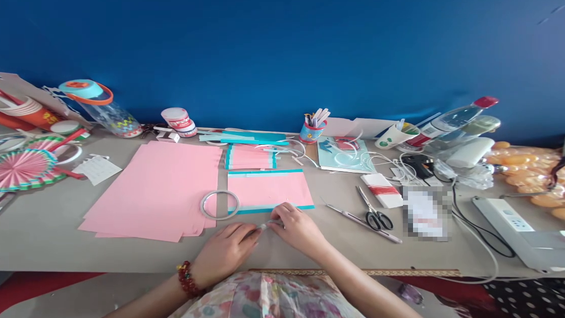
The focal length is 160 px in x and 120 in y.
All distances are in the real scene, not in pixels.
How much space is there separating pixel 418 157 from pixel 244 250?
619mm

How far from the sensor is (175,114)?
394 mm

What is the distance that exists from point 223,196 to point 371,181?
40.3cm

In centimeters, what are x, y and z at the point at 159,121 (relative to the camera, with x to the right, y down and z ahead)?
(-38.6, -15.7, 45.7)

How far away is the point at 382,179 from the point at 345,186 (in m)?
0.109

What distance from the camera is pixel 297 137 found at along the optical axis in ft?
1.794

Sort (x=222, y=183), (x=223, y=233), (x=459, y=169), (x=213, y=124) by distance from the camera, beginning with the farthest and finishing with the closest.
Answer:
(x=459, y=169) > (x=213, y=124) > (x=222, y=183) > (x=223, y=233)

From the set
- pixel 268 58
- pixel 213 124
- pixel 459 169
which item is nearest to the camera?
pixel 268 58

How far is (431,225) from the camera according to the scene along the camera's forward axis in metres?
0.468

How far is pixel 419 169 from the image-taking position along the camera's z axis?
1.706ft

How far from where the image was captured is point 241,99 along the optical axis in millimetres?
467

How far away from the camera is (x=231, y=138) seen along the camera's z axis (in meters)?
0.476

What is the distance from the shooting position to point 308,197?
41.2 cm

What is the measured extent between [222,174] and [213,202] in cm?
10.0

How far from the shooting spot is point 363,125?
564mm

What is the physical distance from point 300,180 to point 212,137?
0.312 m

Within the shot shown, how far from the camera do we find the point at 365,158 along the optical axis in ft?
1.752

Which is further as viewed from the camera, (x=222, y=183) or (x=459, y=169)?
(x=459, y=169)

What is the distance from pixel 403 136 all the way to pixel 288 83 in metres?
0.391

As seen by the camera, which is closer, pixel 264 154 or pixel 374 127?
pixel 264 154

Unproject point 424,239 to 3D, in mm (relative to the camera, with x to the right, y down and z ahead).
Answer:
(382, 294, 469)

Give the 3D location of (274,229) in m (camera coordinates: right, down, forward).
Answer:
(-0.018, 0.192, 0.316)
